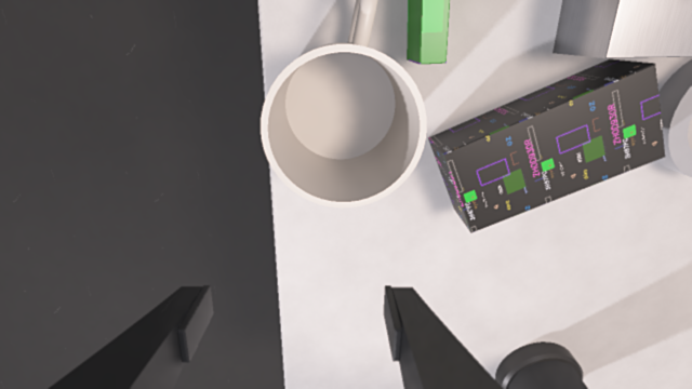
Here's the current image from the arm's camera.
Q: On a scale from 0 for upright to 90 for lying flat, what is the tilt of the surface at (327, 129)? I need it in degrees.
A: 90 degrees
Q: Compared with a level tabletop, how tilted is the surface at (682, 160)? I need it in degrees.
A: 0 degrees
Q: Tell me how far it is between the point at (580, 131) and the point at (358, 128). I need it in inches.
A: 6 inches
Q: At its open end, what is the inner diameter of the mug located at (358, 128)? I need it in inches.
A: 4 inches
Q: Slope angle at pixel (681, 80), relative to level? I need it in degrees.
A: 90 degrees
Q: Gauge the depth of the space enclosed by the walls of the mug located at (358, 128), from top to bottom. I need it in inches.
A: 3 inches
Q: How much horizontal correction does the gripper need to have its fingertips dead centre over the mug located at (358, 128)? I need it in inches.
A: 1 inch
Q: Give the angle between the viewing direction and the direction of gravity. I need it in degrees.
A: 23 degrees
